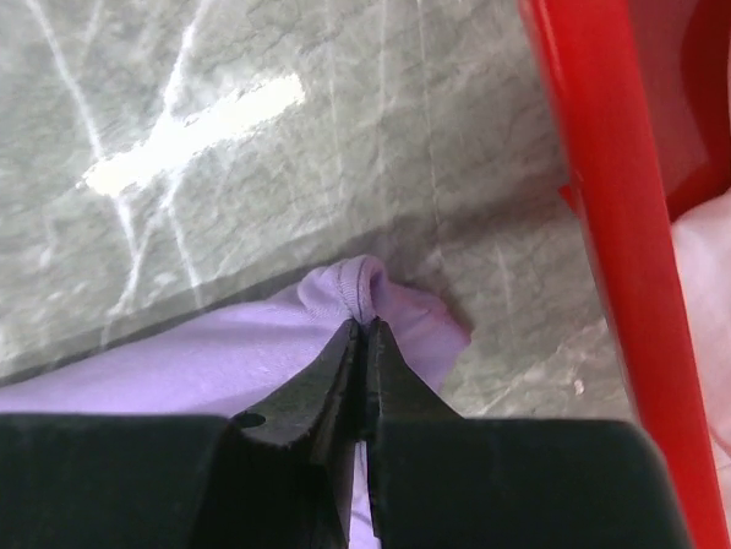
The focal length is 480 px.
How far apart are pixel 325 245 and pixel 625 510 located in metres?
0.16

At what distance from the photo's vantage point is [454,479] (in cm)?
3.1

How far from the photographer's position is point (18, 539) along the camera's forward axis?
30 millimetres

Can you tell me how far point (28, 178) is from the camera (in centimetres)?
18.4

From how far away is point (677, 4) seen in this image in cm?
13.5

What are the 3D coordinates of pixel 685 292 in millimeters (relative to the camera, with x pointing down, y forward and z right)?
(6, 153, 105)

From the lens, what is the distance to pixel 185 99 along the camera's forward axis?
6.51 inches

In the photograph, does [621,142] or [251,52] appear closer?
[621,142]

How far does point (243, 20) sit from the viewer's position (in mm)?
153

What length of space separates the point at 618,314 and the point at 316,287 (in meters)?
0.10

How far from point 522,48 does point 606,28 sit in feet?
0.26

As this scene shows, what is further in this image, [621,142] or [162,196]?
[162,196]

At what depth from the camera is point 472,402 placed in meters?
0.21

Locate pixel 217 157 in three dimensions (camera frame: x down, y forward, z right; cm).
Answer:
(-4.2, 17.3, -5.3)

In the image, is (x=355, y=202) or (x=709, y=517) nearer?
(x=709, y=517)

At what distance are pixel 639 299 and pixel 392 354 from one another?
5.4cm

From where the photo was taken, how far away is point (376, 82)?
156 millimetres
